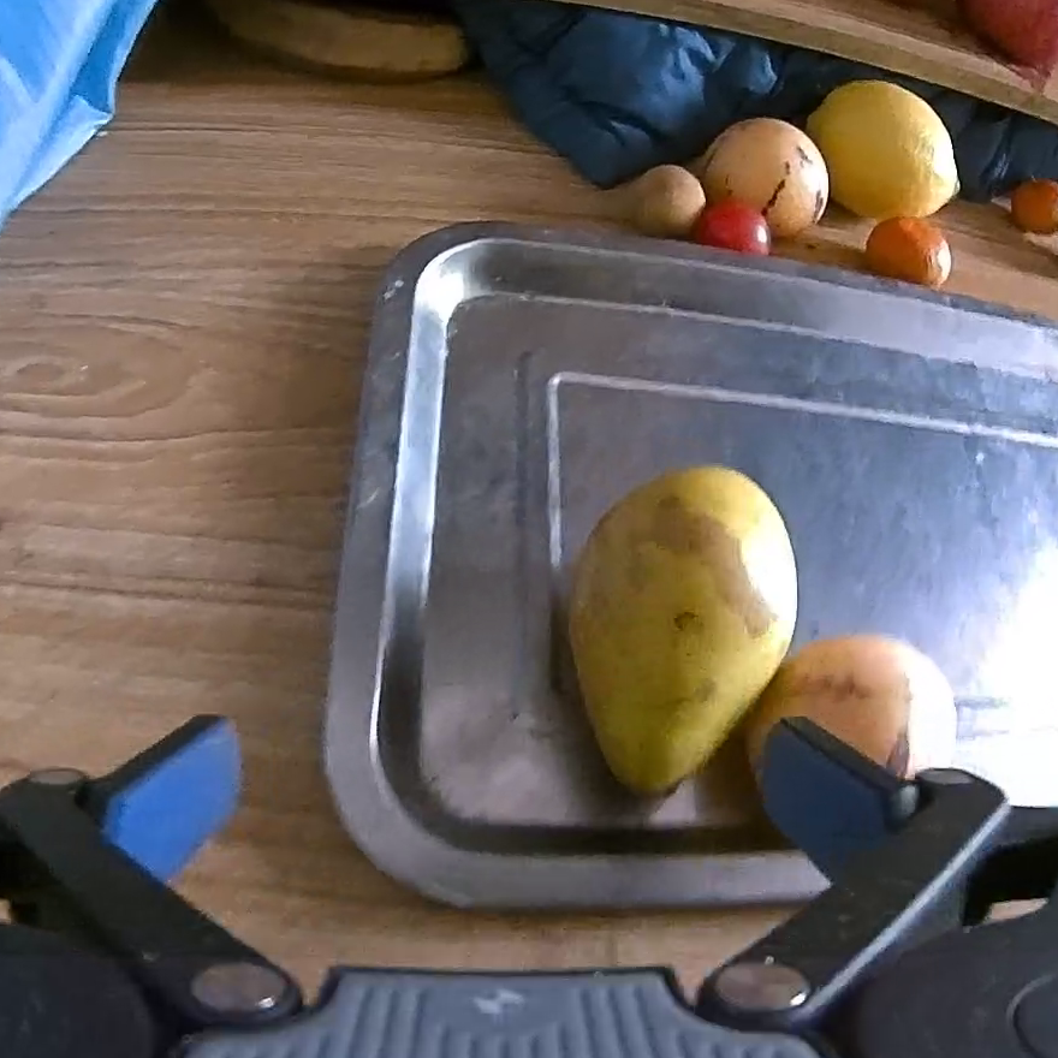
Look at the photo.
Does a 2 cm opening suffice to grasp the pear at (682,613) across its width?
No.
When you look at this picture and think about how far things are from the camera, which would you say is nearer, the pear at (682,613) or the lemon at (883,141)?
pear
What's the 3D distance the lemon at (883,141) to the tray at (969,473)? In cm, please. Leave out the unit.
13.3
